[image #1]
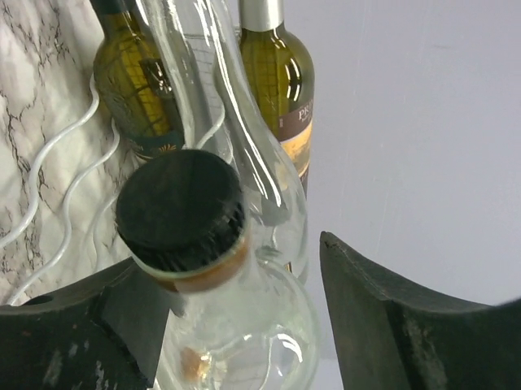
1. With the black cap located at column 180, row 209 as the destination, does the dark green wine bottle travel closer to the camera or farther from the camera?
Closer
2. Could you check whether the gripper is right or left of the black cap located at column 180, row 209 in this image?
Right
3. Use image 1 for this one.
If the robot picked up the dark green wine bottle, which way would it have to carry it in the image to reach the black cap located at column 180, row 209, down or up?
Down
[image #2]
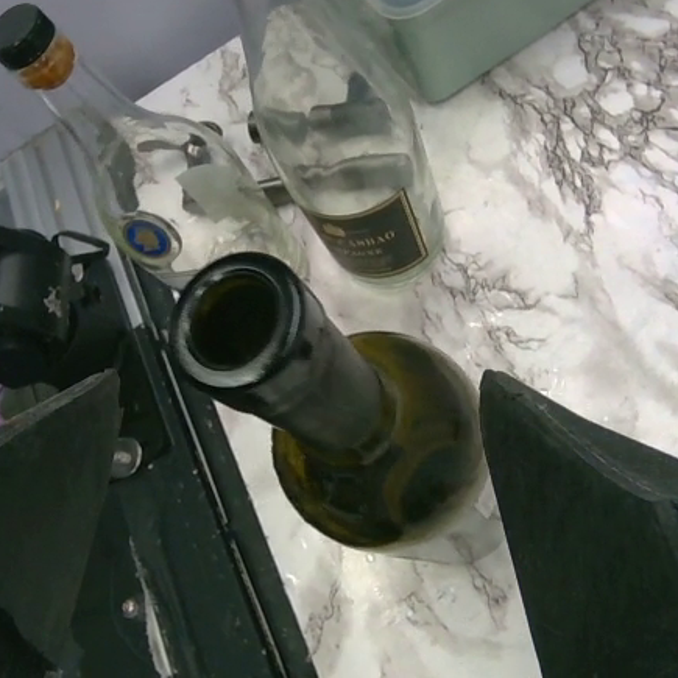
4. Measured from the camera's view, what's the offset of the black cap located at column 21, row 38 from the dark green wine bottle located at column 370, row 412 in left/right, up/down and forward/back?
Left by 13.7 centimetres, up by 13.9 centimetres and forward by 9.6 centimetres
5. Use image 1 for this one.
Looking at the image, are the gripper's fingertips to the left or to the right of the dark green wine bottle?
Right
